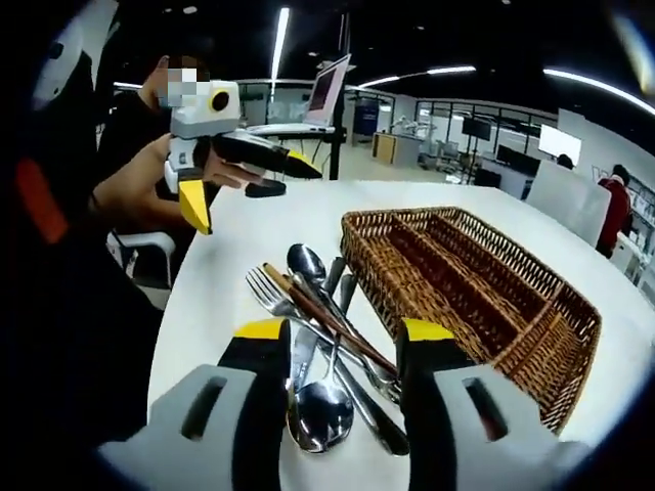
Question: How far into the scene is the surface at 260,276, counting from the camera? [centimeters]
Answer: I'd estimate 24.1 cm.

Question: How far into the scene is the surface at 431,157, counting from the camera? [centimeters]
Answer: I'd estimate 471.6 cm.

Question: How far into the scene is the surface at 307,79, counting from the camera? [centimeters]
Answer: I'd estimate 479.9 cm.

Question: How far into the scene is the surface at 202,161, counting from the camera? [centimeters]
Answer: I'd estimate 21.1 cm.

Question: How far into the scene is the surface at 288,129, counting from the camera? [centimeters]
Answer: I'd estimate 56.8 cm.

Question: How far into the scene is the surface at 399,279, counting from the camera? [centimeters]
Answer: I'd estimate 25.2 cm.

